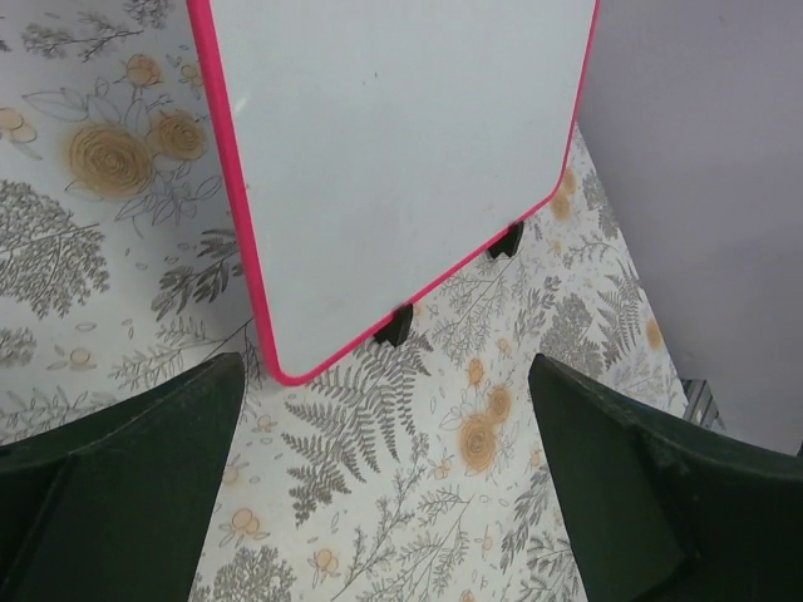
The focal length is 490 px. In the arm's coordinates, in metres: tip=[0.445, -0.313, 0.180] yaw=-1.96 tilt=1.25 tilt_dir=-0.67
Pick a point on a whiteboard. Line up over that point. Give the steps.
Whiteboard: pixel (392, 131)
Where the gripper would land: (206, 396)
Offset right in the image ~ 0.044 m
Offset up in the image ~ 0.130 m
Image right, in the arm's axes = (cos(yaw), sin(yaw)) = (cos(-1.96), sin(-1.96)) = (-0.379, -0.925)
Image up, in the arm's axes = (-sin(yaw), cos(yaw)) = (0.925, -0.379)
Move = offset right * image right + offset up * image up = 0.044 * (-0.379, -0.925) + 0.130 * (0.925, -0.379) = (0.104, -0.090) m
Target = tip + move = (0.445, -0.313) + (0.104, -0.090) = (0.549, -0.403) m
Length of the move = sqrt(0.104**2 + (-0.090)**2) = 0.138 m
Lined up before moving (within 0.02 m)? 0.138 >= 0.02, so no
